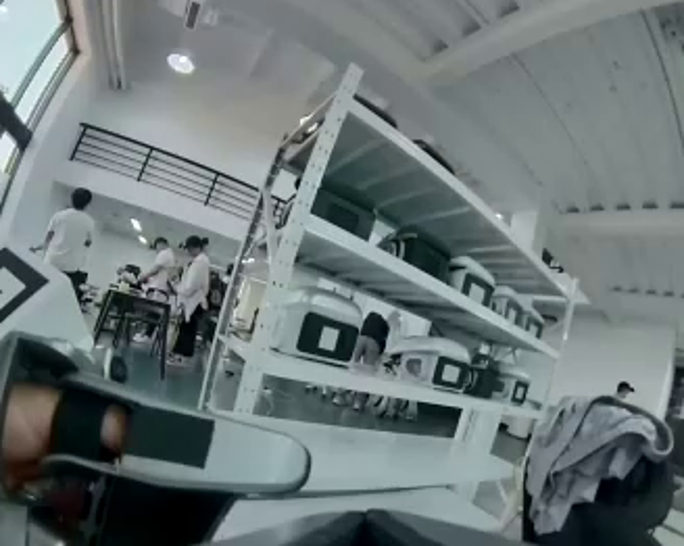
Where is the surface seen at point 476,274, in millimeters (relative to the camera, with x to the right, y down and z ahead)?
(654, -12, 1478)

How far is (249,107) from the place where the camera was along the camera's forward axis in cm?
569.4

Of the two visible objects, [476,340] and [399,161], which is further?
[476,340]

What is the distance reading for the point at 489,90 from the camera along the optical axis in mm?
1847

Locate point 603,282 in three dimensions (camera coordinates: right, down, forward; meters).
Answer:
(3.385, -0.042, 3.387)

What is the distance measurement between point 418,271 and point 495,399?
3.903ft

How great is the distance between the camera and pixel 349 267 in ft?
4.449

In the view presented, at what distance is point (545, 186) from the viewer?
8.157 feet

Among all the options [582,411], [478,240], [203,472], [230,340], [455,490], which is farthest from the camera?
[455,490]

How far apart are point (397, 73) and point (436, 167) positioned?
93.9 cm

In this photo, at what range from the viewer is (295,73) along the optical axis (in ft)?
15.844

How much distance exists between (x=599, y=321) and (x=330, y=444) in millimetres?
4864

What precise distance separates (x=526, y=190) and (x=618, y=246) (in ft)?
4.323

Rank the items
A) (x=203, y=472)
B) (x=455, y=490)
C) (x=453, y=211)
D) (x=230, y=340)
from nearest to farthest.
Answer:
(x=203, y=472)
(x=230, y=340)
(x=453, y=211)
(x=455, y=490)

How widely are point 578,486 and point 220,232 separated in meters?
6.372

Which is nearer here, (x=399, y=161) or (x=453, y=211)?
(x=399, y=161)

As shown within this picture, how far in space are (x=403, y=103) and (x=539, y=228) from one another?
1.505 m

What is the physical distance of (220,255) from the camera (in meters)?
5.788

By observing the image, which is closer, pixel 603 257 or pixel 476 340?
pixel 476 340

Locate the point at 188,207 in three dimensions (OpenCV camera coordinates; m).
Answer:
(-2.882, -1.316, 5.857)

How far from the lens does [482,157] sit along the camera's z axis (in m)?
2.219

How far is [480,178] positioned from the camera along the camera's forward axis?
240.5 cm

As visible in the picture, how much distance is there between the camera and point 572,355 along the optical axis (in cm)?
414.2
